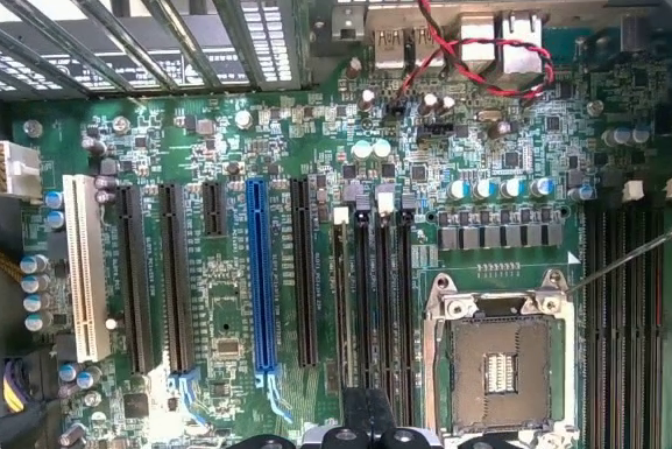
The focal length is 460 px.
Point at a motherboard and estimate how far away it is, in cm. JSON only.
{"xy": [260, 253], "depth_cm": 21.9}
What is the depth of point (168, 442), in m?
0.230
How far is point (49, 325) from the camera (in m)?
0.222
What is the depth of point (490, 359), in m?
0.229
